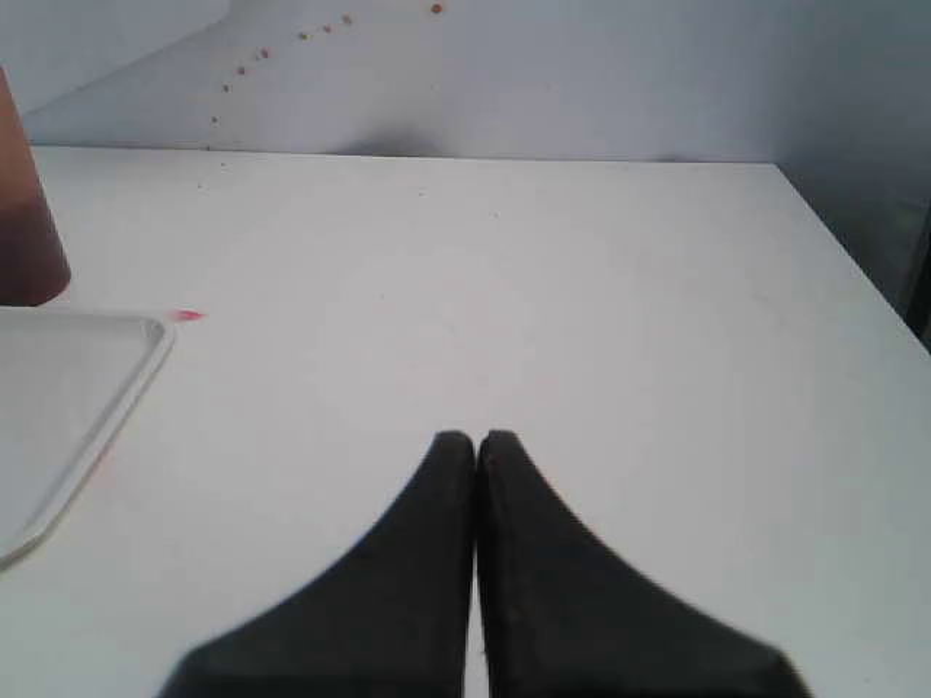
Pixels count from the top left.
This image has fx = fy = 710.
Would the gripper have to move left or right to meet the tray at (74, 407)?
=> Left for the tray at (74, 407).
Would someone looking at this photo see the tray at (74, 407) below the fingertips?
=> No.
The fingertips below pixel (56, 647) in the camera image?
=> No.
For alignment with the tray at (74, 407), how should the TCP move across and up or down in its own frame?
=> The gripper should go 21 cm left and 11 cm down.
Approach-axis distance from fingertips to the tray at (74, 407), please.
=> 26 cm or so.
